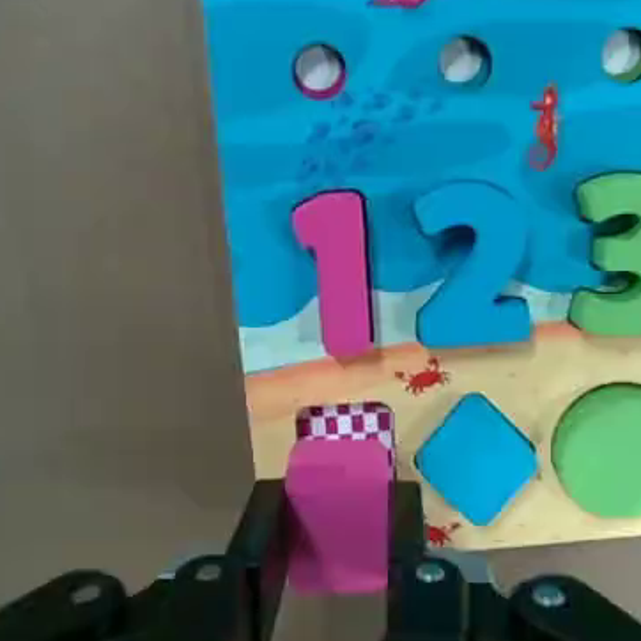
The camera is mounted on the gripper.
- If the pink block at pixel column 340, row 480 is nudged a bit to the right in the camera view, does the horizontal gap between it and the blue square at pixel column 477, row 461 shrink?
- yes
- For a person standing opposite the camera and facing it, which side of the green circle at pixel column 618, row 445 is the pink block at pixel column 340, row 480 on from their point of view, right or left?
- right
- Making a two-panel strip of the blue square and the green circle arranged as they are in the photo, which panel goes on the right, the green circle or the blue square?
- the green circle
